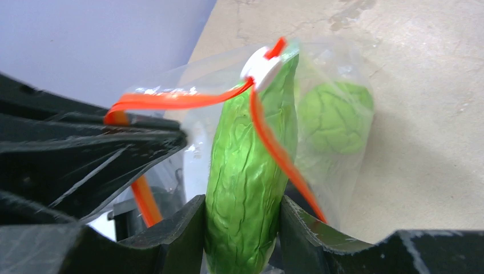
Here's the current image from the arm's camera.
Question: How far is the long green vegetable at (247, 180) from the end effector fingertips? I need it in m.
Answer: 0.03

